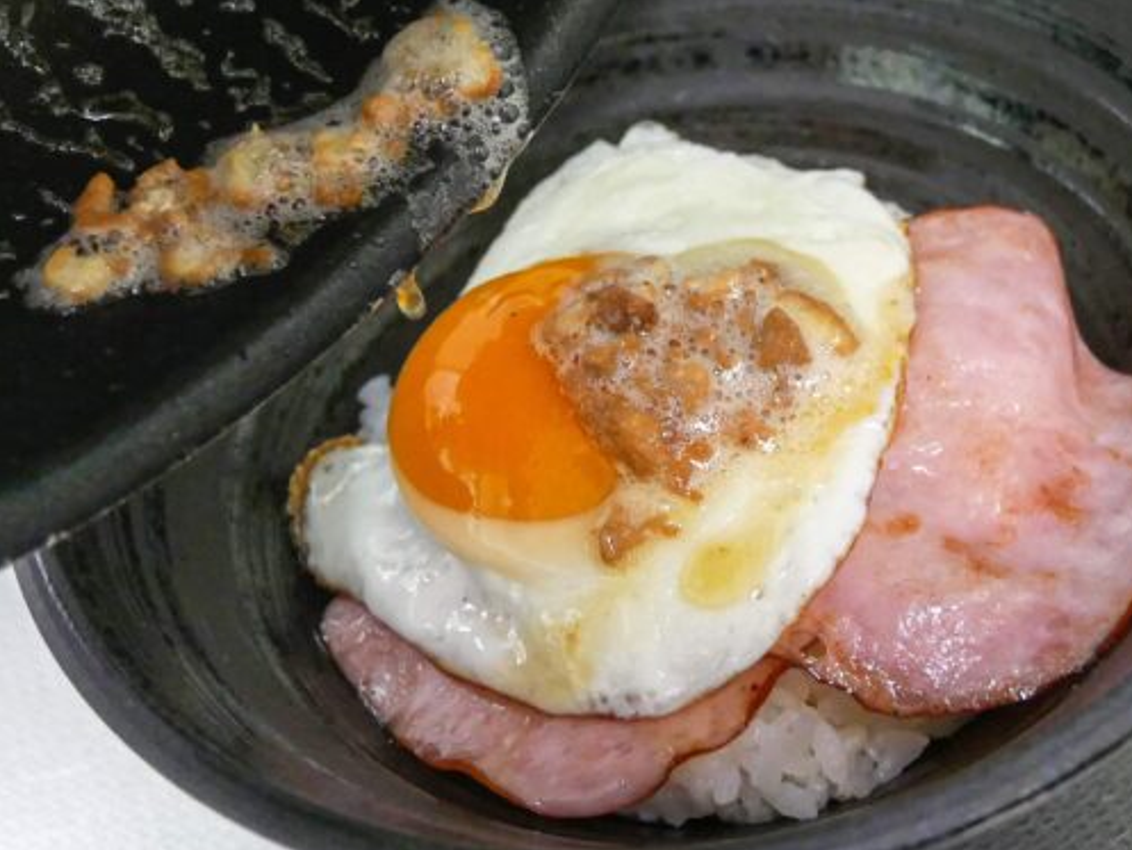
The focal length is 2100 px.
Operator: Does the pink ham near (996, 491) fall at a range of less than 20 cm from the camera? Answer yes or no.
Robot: No
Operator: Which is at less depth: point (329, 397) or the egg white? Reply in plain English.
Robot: The egg white is nearer the lens.
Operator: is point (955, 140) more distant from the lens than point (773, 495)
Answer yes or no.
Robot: Yes
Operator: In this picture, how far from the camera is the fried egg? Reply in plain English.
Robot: The fried egg sits about 32.9 cm away.
